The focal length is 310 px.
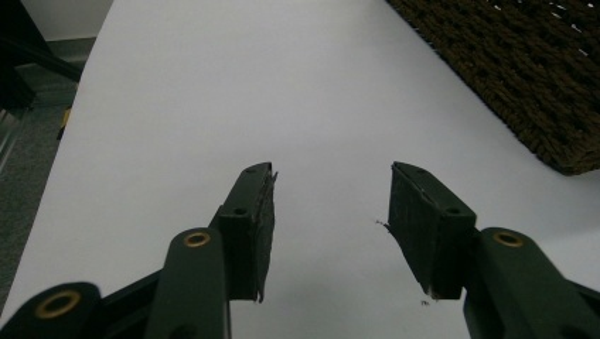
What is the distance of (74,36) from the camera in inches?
48.20

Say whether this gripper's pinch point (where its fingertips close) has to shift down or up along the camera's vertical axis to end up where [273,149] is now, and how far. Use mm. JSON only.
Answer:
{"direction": "up", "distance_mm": 20}

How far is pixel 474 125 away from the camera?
0.20 m

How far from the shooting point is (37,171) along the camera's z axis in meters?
1.00

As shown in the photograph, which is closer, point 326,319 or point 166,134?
point 326,319

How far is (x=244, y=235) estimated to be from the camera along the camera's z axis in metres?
0.07

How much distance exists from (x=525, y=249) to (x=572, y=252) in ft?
0.38

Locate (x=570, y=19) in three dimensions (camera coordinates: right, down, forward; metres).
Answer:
(0.137, -0.076, 0.155)

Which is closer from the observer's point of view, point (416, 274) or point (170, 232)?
point (416, 274)

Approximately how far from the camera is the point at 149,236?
0.15 m

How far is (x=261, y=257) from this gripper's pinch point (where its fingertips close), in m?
0.04

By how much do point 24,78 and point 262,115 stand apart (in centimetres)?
159.1

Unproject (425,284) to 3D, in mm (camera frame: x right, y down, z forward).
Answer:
(34, 31, 82)

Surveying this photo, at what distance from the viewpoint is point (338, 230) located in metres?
0.15

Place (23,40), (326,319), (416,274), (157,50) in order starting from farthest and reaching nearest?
(23,40)
(157,50)
(326,319)
(416,274)

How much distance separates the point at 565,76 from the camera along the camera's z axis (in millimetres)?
160

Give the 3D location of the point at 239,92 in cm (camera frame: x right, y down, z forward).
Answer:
(-4.3, -5.5, 21.9)

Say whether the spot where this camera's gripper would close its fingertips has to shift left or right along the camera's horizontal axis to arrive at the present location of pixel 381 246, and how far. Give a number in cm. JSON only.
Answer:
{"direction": "right", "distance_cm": 2.9}

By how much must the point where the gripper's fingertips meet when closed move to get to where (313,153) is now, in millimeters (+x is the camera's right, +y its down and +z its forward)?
(-2, -17, 70)

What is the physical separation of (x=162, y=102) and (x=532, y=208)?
234 millimetres

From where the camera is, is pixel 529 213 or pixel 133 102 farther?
pixel 133 102

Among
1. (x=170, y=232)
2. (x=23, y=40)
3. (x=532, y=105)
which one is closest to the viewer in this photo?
(x=170, y=232)

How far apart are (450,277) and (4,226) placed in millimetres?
1203

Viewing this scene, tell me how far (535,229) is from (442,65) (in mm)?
143

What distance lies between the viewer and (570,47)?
15.6 cm

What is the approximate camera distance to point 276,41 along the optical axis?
26.2 centimetres

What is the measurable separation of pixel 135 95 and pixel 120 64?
0.148ft
